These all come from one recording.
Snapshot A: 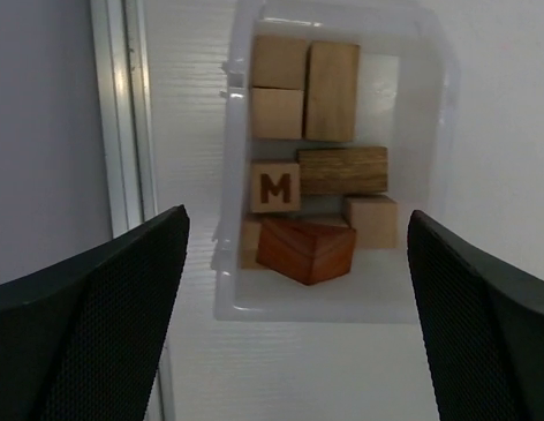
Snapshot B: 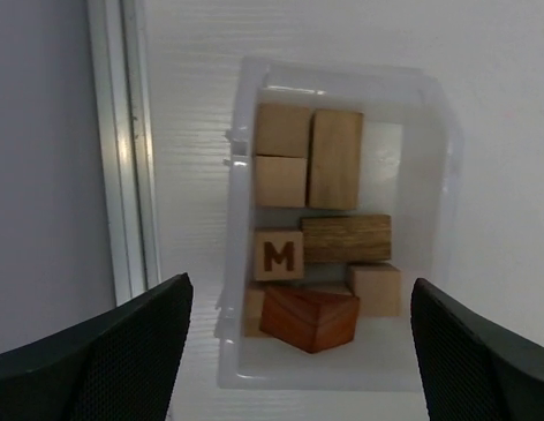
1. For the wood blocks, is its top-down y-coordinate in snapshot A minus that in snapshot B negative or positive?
negative
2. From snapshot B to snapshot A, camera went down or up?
down
